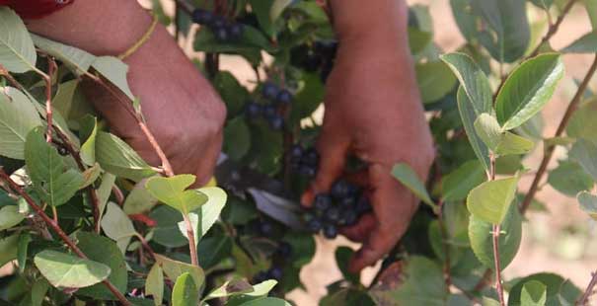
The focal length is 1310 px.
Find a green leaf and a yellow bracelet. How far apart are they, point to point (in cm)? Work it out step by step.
Green leaf: pixel (470, 127), depth ≈ 84.7 cm
Yellow bracelet: pixel (140, 39), depth ≈ 97.0 cm
Difference across the image ≈ 23.8 cm
Depth difference = 97.0 - 84.7 = 12.3 cm
Distance = sqrt(difference across the image^2 + depth difference^2) = sqrt(23.8^2 + 12.3^2) = 26.8 cm
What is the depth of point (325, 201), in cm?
118.7
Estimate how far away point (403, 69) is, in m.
1.149
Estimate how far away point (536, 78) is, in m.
0.834
